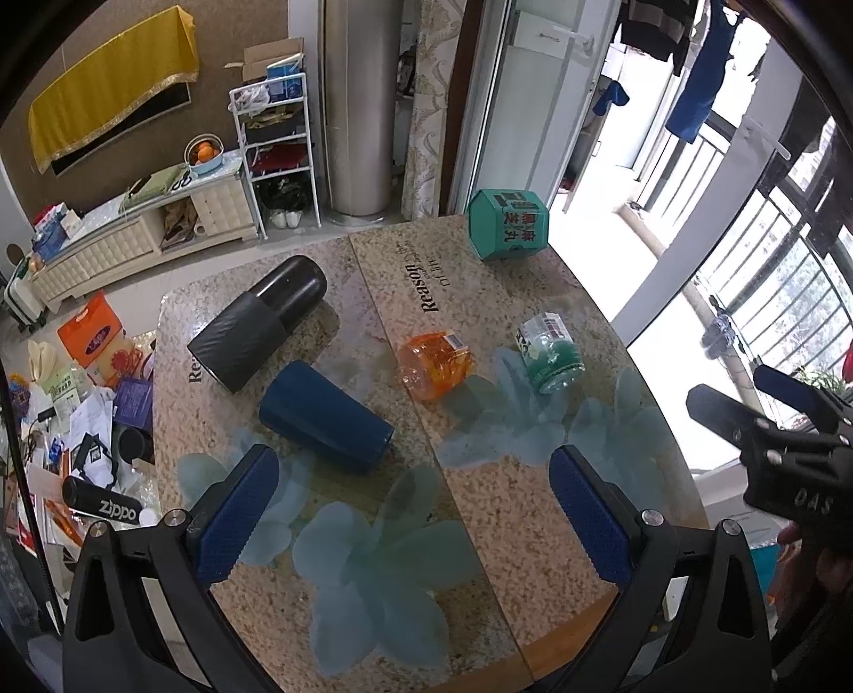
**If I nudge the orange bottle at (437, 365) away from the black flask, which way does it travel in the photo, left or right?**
right

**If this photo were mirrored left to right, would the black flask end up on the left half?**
no

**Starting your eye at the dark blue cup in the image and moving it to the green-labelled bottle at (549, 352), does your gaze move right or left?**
right

